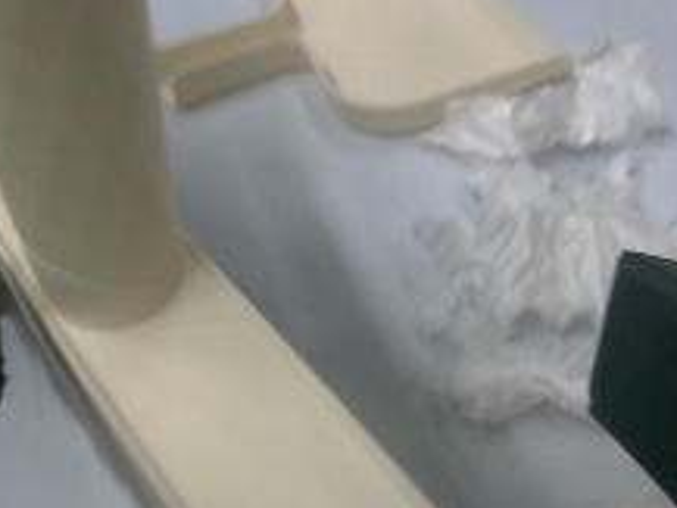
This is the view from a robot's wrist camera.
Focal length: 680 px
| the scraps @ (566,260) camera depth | 25.7 cm |
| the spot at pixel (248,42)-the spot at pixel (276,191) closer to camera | the spot at pixel (276,191) |
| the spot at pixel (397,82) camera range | 32.7 cm |
